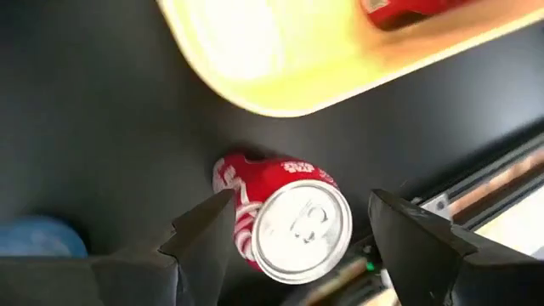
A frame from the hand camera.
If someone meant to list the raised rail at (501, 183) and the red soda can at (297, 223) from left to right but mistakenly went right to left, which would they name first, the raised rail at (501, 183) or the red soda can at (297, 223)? The raised rail
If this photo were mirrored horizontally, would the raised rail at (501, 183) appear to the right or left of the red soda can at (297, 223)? Left
